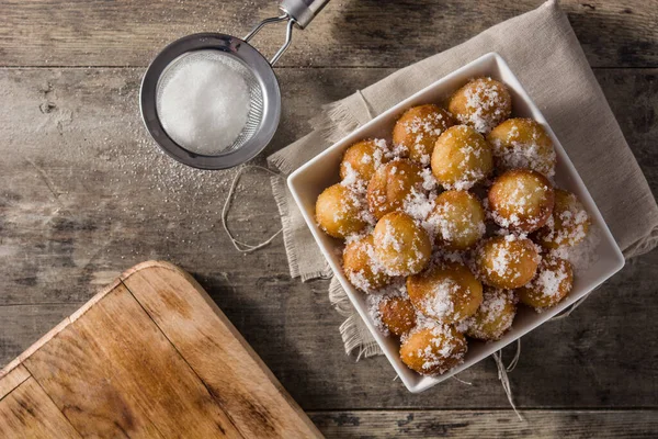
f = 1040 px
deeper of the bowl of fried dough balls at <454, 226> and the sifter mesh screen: sifter mesh screen
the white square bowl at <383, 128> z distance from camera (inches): 24.0
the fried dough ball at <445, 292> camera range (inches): 22.4
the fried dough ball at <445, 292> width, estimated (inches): 1.6
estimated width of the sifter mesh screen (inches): 2.6
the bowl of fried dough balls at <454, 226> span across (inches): 6.3
